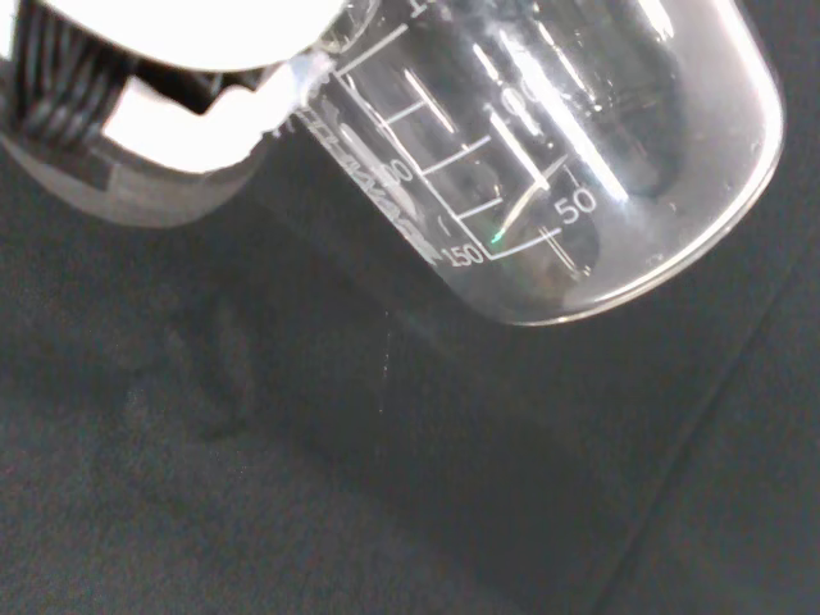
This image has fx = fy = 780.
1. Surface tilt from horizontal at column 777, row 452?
about 0°
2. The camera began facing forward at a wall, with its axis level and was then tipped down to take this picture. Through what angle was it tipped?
about 61°
